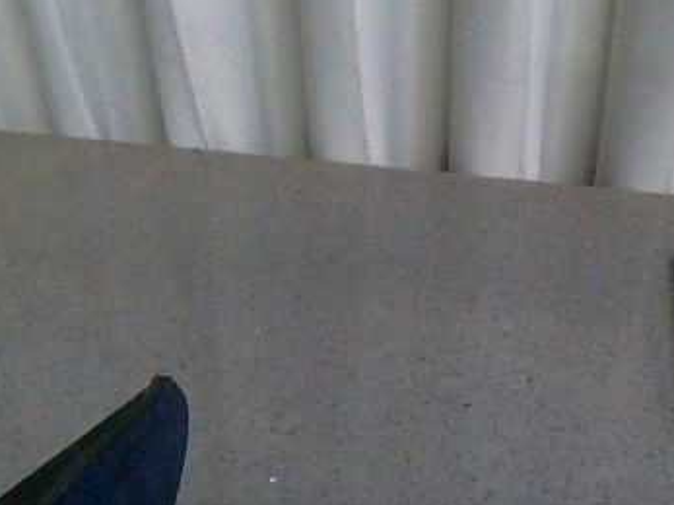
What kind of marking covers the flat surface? The flat surface is covered with small dark specks.
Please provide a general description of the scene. The photo shows a flat, grey-brown speckled surface with almost nothing on it. Pale, pleated material resembling a curtain hangs along the far edge. A dark, pointed shape enters the view from the lower left, and a sliver of something dark is visible at the right edge.
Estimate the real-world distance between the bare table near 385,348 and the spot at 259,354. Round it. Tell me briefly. Close to 8 centimetres.
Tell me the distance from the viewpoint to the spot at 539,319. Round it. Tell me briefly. The depth is 50 centimetres.
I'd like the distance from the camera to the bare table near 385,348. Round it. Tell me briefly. I'd estimate 48 centimetres.
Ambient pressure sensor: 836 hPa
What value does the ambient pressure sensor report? 836 hPa
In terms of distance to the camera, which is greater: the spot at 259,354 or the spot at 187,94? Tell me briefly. The spot at 187,94 is more distant.
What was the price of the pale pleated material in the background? The photo does not show its price.
